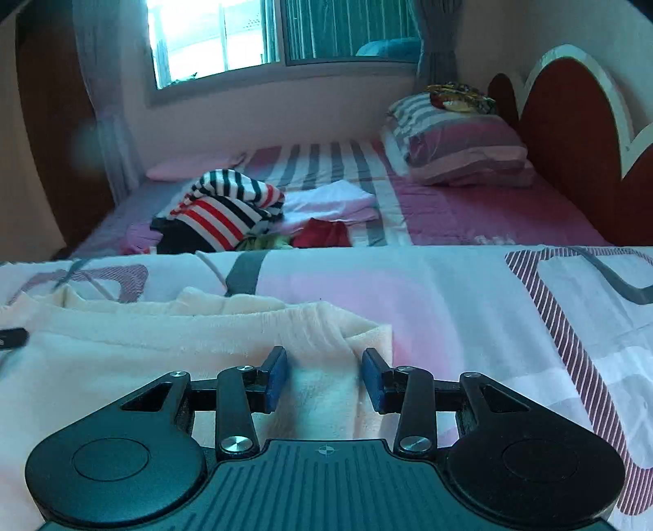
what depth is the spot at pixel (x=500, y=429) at The depth of the spot at pixel (x=500, y=429) is 0.056 meters.
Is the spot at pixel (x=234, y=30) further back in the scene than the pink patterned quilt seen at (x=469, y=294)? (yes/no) yes
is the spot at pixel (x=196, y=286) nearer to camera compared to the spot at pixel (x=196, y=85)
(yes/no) yes
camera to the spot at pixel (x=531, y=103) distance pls Judging by eye, the spot at pixel (x=531, y=103) is 0.926 meters from the camera.
